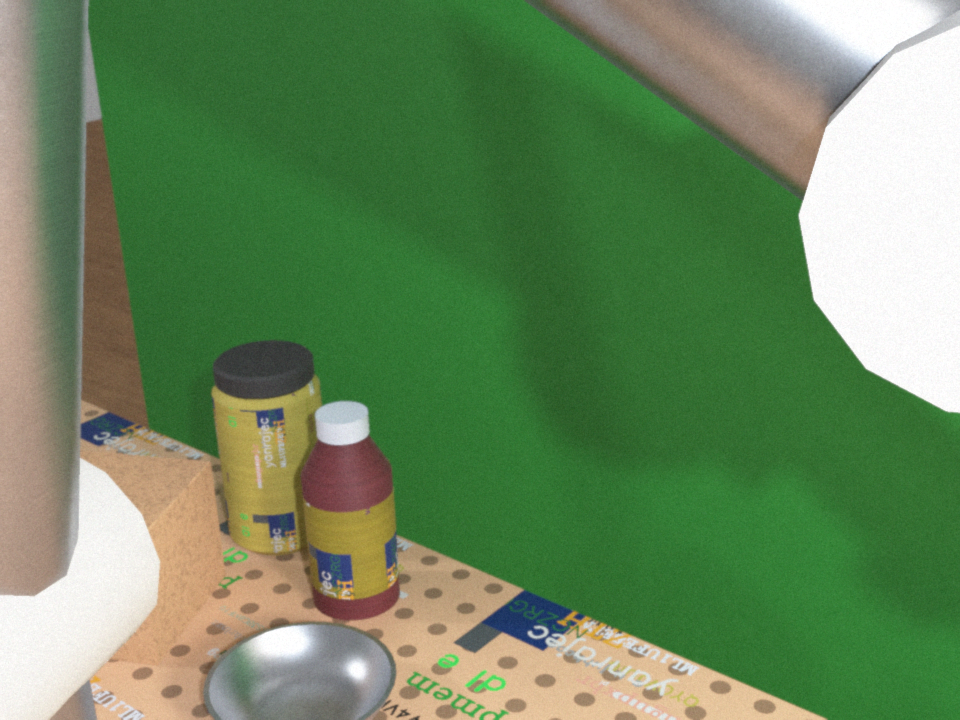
Operator: How long is the bottle at its longest point? Use m. Just the number.
Robot: 0.130
Operator: Do you know how wide the bottle is? Use m. Just the number.
Robot: 0.052
Operator: What's the distance between the jar seen at 265,441 and the bottle seen at 350,517? Use m. Just the number.
Robot: 0.090
